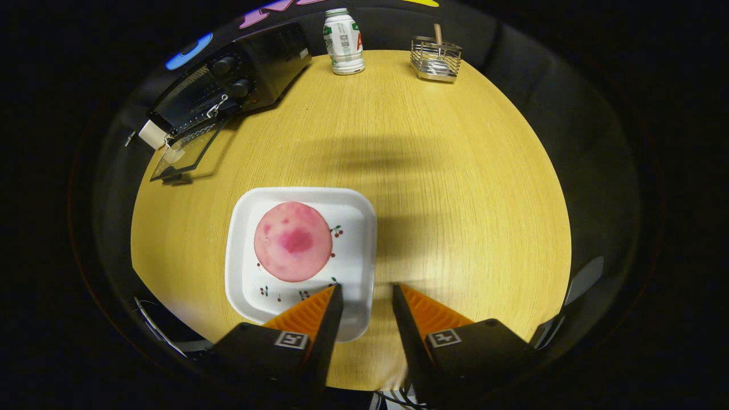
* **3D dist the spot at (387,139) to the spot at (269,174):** 0.150m
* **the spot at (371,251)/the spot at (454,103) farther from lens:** the spot at (454,103)
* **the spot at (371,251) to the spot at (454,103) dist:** 0.263m
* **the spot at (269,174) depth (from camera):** 0.202m
